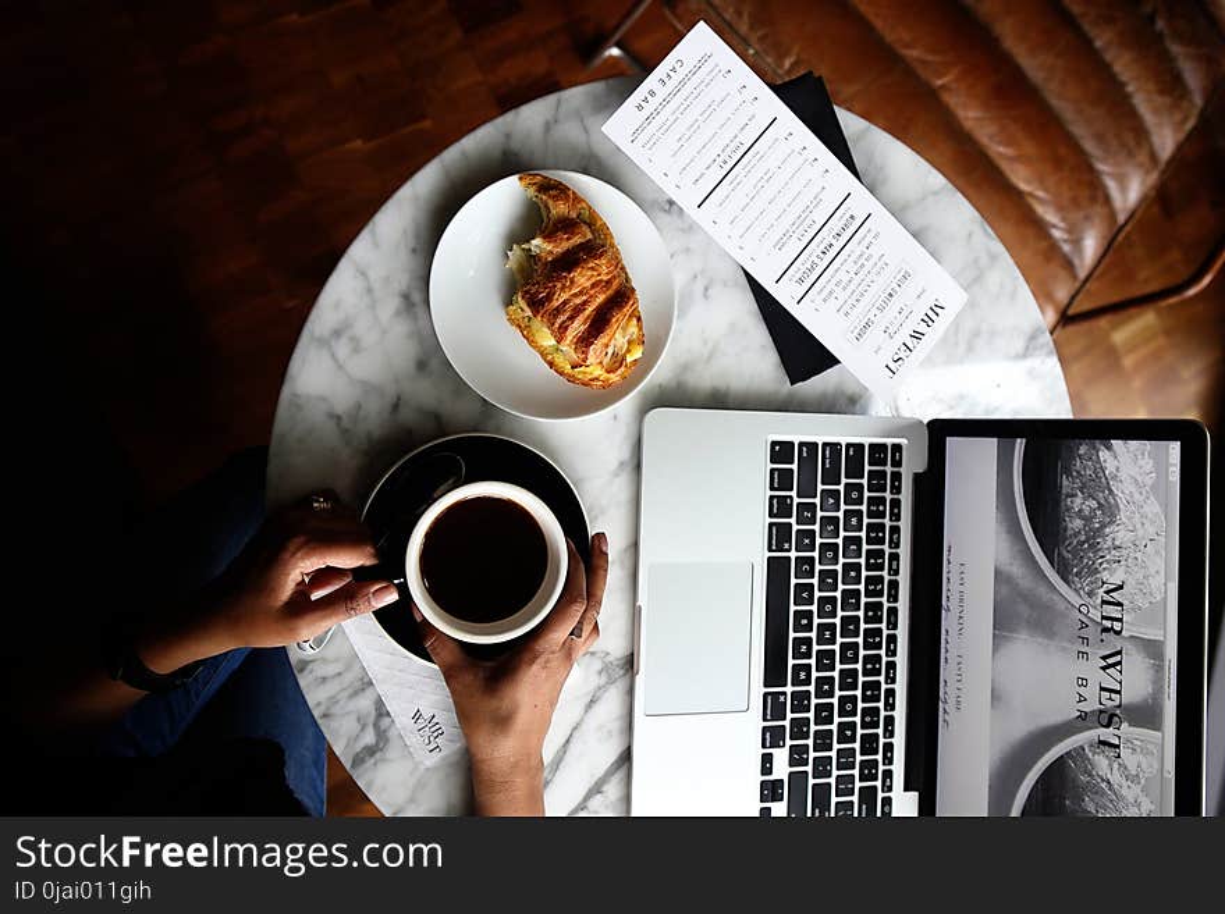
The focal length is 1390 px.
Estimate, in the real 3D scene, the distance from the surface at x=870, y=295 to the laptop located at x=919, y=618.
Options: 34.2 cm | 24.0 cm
24.0 cm
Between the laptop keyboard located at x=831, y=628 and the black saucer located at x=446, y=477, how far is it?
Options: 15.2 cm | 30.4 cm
30.4 cm
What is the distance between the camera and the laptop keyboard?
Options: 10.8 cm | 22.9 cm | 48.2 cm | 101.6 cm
101.6 cm
